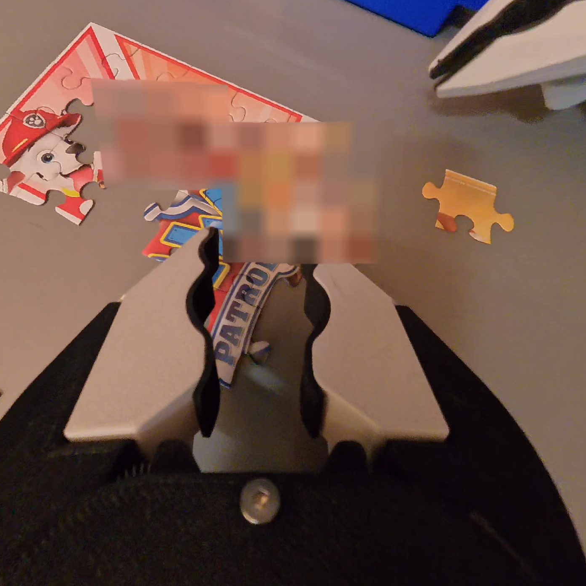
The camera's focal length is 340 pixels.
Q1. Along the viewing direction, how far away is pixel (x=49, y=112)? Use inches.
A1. Its depth is about 6.5 inches.

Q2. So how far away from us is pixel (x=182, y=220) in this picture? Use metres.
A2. Around 0.165 metres.

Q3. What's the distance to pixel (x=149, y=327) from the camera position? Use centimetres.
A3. Roughly 8.4 centimetres from the viewpoint.

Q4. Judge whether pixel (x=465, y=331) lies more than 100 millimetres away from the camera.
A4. yes

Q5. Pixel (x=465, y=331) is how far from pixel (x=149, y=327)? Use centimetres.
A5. About 15.5 centimetres apart.

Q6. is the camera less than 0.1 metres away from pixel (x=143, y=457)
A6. yes

